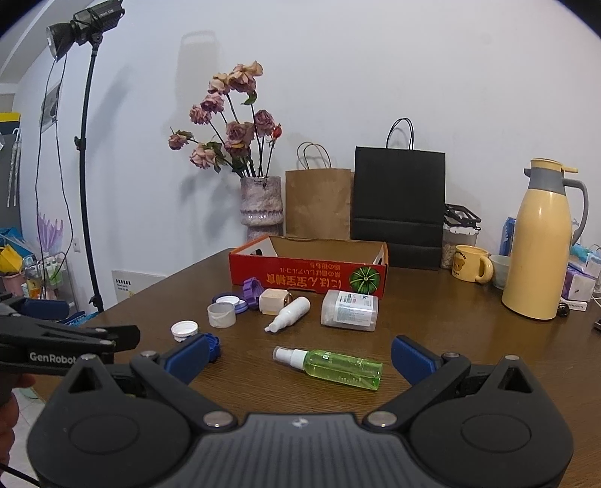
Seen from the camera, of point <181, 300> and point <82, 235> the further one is point <82, 235>.
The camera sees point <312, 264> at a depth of 54.6 cm.
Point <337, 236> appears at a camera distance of 81.4 cm.
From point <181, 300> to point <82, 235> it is 131.0 cm.
